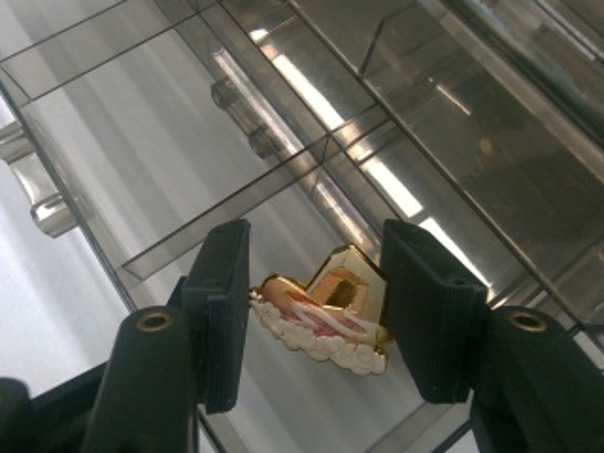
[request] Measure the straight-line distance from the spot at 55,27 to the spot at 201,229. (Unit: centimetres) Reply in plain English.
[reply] The segment joining the spot at 55,27 and the spot at 201,229 has a length of 11.8 cm.
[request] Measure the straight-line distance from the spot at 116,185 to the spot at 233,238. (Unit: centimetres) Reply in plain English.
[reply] The segment joining the spot at 116,185 and the spot at 233,238 has a length of 9.1 cm.
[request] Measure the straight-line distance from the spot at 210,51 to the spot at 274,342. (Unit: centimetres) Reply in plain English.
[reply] The segment joining the spot at 210,51 and the spot at 274,342 has a length of 12.5 cm.
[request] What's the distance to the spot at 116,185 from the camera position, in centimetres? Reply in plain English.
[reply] In camera coordinates, the spot at 116,185 has a depth of 15.5 cm.
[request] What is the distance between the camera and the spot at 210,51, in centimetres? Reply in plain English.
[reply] The distance between the camera and the spot at 210,51 comes out to 17.6 cm.
